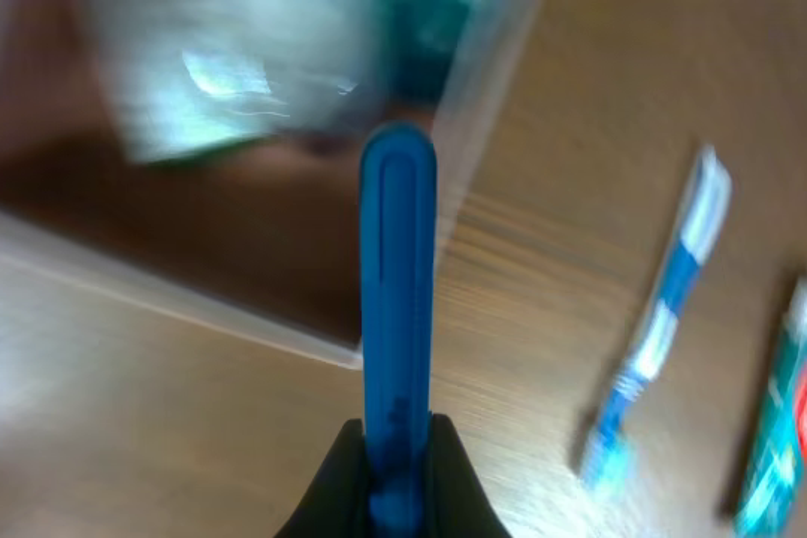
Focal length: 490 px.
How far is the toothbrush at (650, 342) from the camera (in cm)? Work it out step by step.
True size ~ 19.9 cm
Edge pixels: (593, 494), (719, 161)
Size in the image = sqrt((719 - 593)**2 + (494 - 161)**2) = 356 px
Depth = focal length * true size / size in the image = 490 * 19.9 / 356 = 27.4 cm
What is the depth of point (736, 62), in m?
0.25
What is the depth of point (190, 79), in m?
0.25
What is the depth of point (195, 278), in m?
0.28
